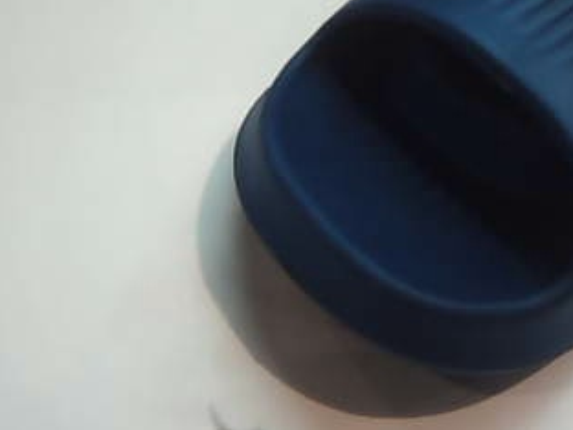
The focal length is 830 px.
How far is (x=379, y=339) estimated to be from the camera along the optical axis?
0.175 m

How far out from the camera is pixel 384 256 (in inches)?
6.97

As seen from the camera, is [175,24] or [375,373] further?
[175,24]

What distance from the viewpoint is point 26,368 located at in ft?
0.626

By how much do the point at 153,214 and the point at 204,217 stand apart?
0.013 m

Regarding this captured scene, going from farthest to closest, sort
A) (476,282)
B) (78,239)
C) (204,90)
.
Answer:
1. (204,90)
2. (78,239)
3. (476,282)

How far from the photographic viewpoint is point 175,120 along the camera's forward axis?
240mm

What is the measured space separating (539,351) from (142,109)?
0.129 meters

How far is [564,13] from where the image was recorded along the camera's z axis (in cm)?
18.8

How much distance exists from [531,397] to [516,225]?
0.133 feet

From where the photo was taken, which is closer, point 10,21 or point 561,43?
point 561,43

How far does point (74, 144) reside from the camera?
231mm

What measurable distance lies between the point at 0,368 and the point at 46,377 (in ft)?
0.033

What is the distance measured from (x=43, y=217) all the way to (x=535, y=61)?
126 mm

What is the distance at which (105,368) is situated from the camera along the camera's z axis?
19.2cm

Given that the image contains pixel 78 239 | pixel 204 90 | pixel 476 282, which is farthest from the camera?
pixel 204 90

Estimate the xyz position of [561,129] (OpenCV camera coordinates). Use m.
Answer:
(0.059, -0.018, 0.174)

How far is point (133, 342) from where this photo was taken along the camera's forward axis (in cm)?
19.7

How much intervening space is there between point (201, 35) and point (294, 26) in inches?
1.21

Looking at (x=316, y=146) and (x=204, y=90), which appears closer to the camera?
(x=316, y=146)

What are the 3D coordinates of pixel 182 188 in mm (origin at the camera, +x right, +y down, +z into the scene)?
(-27, -7, 225)

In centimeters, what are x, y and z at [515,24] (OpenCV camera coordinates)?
(5.3, -4.4, 18.8)

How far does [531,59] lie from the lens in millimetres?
182
